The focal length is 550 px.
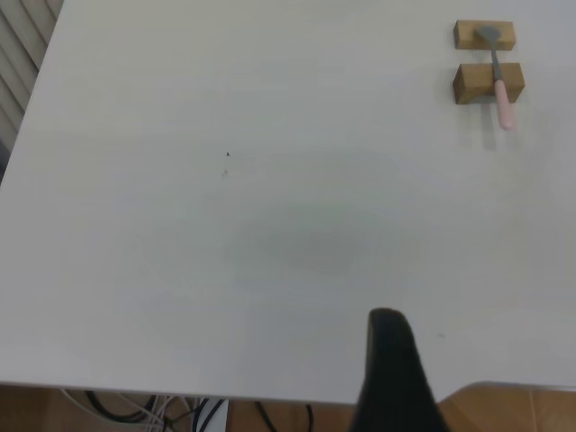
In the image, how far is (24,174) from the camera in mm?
544

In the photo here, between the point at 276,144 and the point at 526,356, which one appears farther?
the point at 276,144

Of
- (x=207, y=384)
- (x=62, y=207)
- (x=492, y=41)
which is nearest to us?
(x=207, y=384)

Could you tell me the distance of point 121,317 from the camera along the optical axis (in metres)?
0.477

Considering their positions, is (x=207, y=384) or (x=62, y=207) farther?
(x=62, y=207)

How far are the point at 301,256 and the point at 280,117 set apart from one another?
0.515 ft

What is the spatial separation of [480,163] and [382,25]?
0.656ft

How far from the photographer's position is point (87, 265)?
0.499m

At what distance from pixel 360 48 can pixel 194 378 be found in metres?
0.386

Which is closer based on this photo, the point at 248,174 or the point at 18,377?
the point at 18,377

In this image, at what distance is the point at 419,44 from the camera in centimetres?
60.7

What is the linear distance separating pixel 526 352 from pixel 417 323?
0.294 ft

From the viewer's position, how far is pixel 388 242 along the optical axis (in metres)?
0.503

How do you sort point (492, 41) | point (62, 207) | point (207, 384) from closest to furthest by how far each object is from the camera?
point (207, 384), point (62, 207), point (492, 41)

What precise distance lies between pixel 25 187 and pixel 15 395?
83.2 cm

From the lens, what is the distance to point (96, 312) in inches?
18.88

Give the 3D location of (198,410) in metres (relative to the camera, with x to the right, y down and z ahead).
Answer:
(-0.190, 0.375, 1.104)

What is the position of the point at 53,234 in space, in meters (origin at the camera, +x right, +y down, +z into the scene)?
(-0.222, 0.011, 0.513)

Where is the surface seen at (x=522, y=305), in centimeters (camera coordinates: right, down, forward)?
(19.5, 7.1, 47.5)

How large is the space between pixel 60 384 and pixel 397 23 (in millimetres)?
498

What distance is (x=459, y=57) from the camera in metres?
0.598

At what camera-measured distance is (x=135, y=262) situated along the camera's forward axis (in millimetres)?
499

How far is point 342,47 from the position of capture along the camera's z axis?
609 mm
